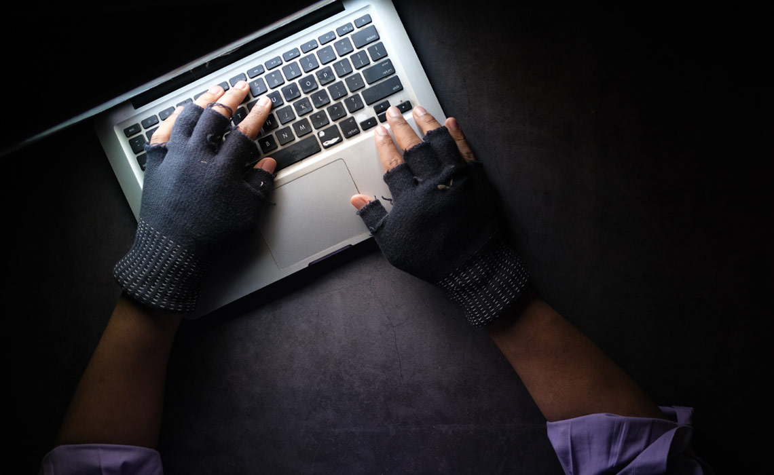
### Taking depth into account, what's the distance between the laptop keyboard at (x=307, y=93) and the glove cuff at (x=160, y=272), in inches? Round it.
approx. 9in

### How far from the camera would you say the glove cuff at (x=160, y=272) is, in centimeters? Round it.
approx. 49cm

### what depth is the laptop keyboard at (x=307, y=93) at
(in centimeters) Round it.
approx. 50cm

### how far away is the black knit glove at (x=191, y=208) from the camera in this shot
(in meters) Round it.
approx. 0.49m

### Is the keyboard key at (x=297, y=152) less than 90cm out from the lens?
yep

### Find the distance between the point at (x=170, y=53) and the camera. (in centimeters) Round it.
approx. 53cm

